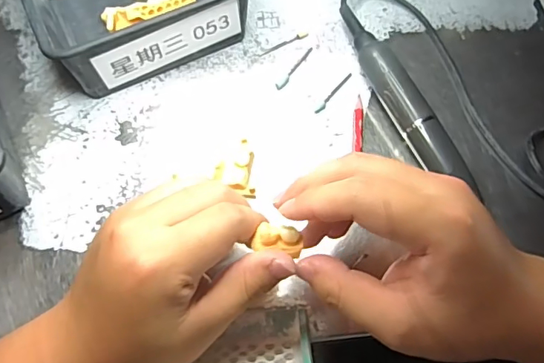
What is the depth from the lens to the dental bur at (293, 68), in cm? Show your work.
Edge pixels: (313, 48), (276, 89)
True size across the line of sight: about 4.4 cm
Apparent size = sqrt((313 - 276)^2 + (89 - 48)^2) = 55 px
Focal length: about 480 px
Distance = focal length * true size / apparent size = 480 * 4.4 / 55 = 38.4 cm
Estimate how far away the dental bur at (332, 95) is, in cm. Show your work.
Edge pixels: (351, 73), (315, 114)
True size across the line of sight: about 4.2 cm
Apparent size = sqrt((351 - 315)^2 + (114 - 73)^2) = 55 px
Distance = focal length * true size / apparent size = 480 * 4.2 / 55 = 36.7 cm
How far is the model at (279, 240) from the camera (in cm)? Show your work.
Edge pixels: (253, 235), (303, 245)
True size across the line of sight: about 2.6 cm
Apparent size = sqrt((303 - 253)^2 + (245 - 235)^2) = 51 px
Distance = focal length * true size / apparent size = 480 * 2.6 / 51 = 24.5 cm
